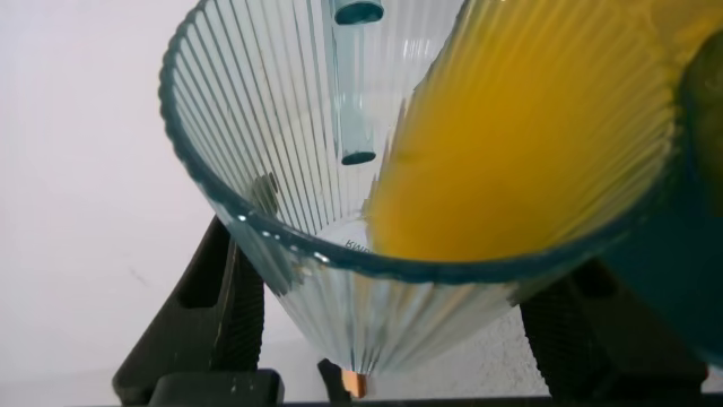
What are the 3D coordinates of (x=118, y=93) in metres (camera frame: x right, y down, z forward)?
(-0.235, -0.108, 0.359)

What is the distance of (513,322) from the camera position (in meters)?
0.362

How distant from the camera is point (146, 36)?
12.91 inches

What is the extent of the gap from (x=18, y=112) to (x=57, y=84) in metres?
0.060

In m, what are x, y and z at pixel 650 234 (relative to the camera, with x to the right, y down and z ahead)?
(0.166, 0.018, 0.203)

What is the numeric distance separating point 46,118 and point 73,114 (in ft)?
0.096

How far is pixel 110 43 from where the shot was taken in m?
0.332

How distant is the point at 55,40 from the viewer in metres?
0.333

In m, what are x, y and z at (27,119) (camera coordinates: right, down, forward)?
(-0.337, -0.086, 0.373)

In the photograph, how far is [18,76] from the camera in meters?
0.352

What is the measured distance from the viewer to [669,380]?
0.062 m

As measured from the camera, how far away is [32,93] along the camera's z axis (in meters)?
0.359

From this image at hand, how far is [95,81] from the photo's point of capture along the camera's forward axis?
35.2cm

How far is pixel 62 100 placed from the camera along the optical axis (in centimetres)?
36.2
